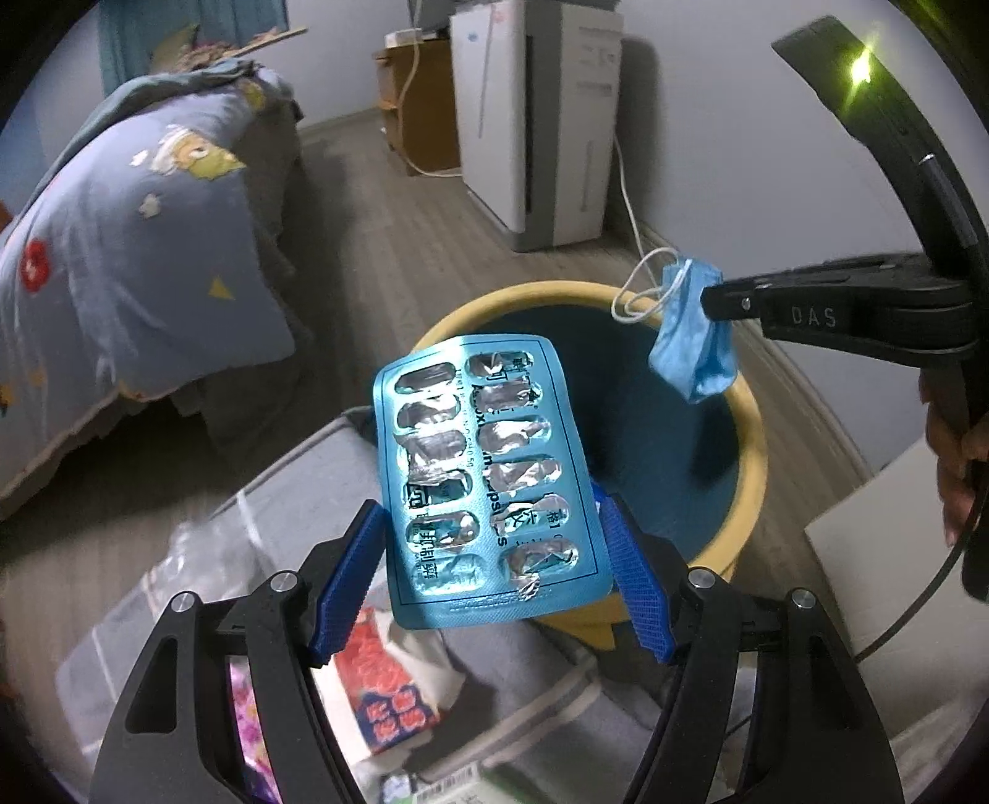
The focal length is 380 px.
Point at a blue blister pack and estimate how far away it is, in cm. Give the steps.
Pixel: (486, 481)
Edges: (383, 495), (585, 462)
Size in pixels = sqrt((585 - 383)**2 + (495 - 462)**2) = 205 px
Real size ~ 6.4 cm
Distance from the camera = focal length * real size / size in pixels = 380 * 6.4 / 205 = 11.9 cm
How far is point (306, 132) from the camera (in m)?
1.96
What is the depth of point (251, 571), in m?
0.20
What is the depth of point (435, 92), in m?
0.89
